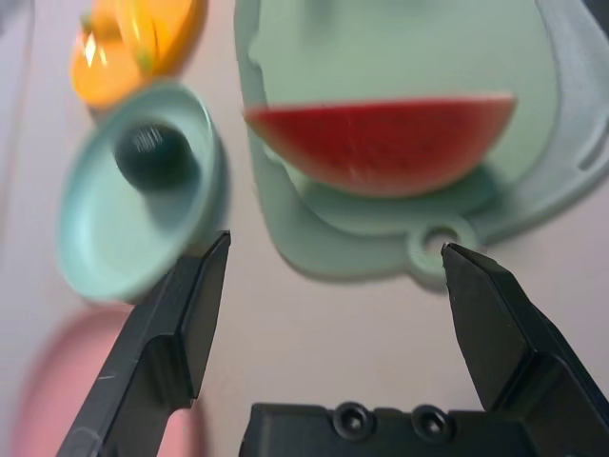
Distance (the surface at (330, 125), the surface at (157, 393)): 13.3 centimeters
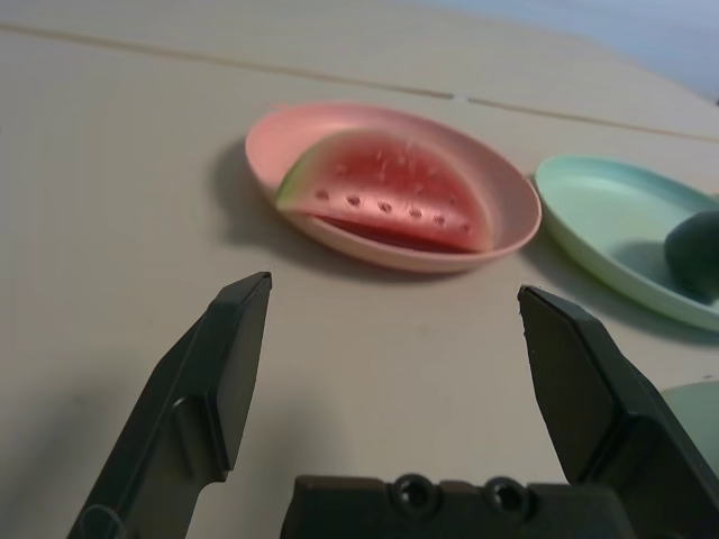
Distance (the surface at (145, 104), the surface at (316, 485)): 34.5 centimeters
